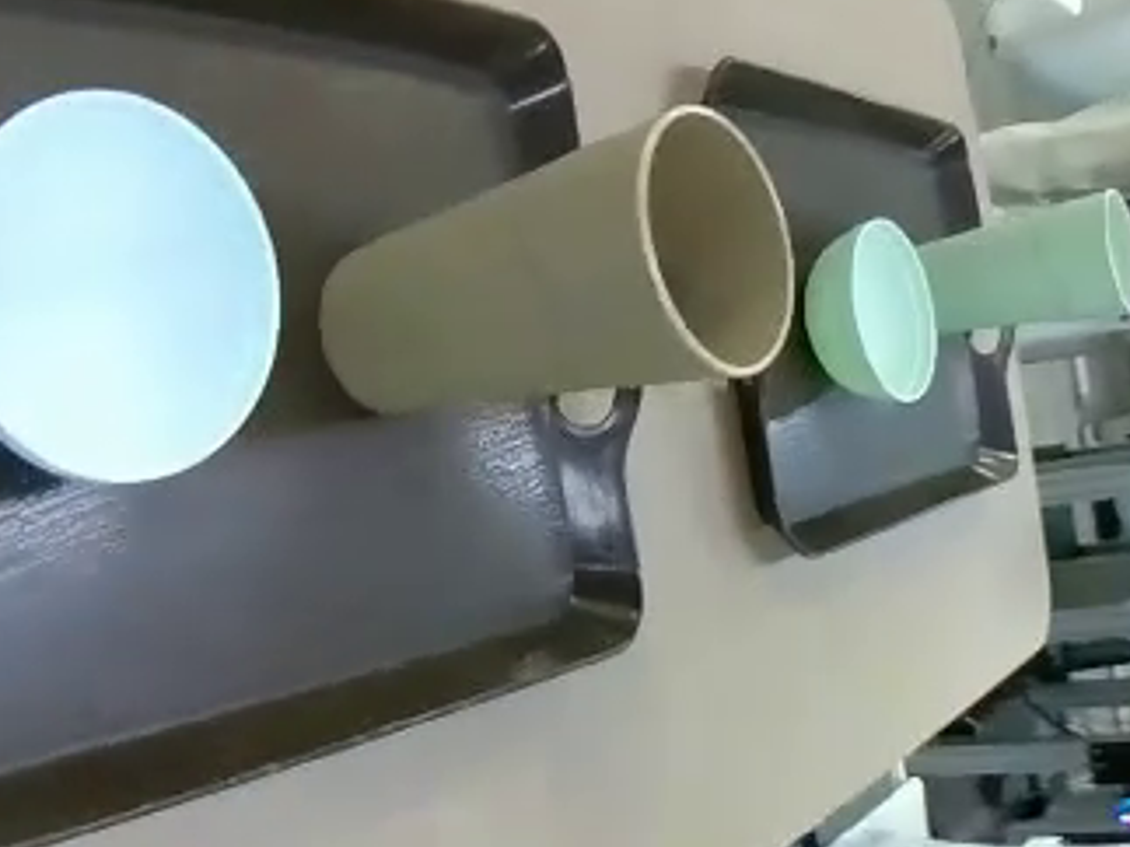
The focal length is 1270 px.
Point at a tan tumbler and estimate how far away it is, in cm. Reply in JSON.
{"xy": [544, 267], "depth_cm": 38.1}
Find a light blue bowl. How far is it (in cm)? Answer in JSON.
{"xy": [106, 285], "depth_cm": 35.1}
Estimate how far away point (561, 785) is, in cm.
54.7
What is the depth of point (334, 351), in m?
0.450
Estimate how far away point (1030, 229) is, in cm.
84.2
